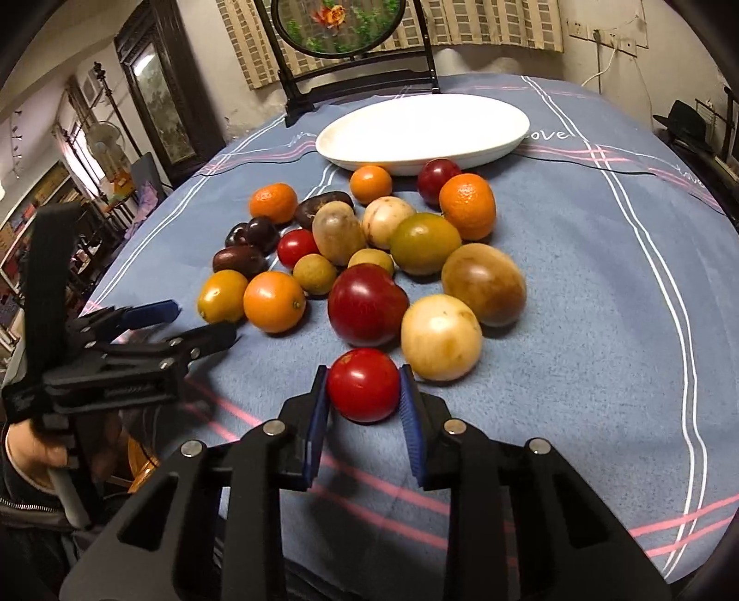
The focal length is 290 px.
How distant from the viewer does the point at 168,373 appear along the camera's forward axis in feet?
0.33

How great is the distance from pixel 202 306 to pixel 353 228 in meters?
0.11

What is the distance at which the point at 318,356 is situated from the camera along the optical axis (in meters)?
0.15

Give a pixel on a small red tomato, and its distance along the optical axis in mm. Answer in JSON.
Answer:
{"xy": [363, 383], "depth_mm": 107}

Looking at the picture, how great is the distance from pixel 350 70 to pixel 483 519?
144.4 centimetres

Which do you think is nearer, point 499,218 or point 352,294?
point 352,294

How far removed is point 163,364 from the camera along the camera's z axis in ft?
0.34

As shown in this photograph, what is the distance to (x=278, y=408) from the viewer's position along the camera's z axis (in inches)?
5.15

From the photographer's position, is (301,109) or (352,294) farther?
(301,109)

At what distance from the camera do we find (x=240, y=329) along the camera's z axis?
181mm

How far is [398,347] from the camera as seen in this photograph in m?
0.14

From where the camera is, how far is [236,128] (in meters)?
1.36

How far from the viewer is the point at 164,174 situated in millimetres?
1561

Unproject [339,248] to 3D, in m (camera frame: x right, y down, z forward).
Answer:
(-0.016, -0.033, 0.173)

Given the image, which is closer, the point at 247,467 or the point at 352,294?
the point at 247,467

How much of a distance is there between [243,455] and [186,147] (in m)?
1.94

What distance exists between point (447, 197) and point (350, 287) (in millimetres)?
90

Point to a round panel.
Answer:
(342, 27)

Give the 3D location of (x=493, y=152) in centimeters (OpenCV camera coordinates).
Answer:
(11.2, -13.1, 20.6)

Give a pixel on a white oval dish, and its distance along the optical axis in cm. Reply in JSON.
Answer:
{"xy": [420, 129], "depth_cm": 32.2}
